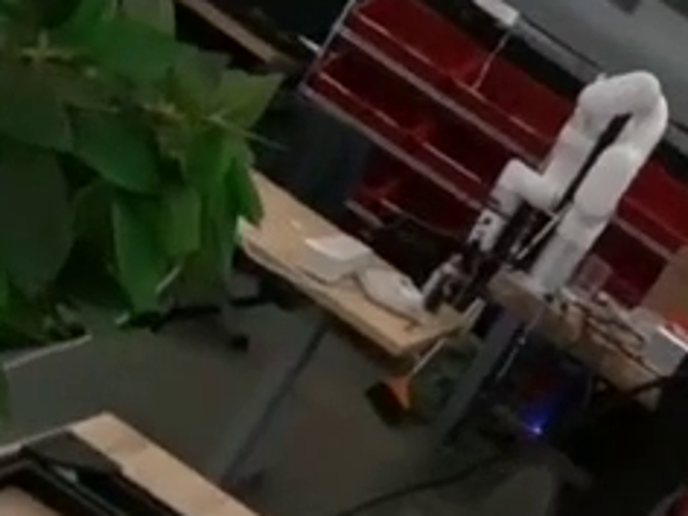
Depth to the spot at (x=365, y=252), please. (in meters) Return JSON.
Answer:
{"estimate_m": 2.513}
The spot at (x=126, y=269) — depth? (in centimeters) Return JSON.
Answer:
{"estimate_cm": 31.9}
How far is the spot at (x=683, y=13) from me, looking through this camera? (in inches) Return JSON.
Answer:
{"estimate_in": 176.2}
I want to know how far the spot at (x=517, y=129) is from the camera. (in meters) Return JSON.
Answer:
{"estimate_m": 4.372}
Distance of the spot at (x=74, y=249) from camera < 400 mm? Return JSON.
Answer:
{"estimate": true}
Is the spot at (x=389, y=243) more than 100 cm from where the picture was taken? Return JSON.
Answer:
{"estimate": true}
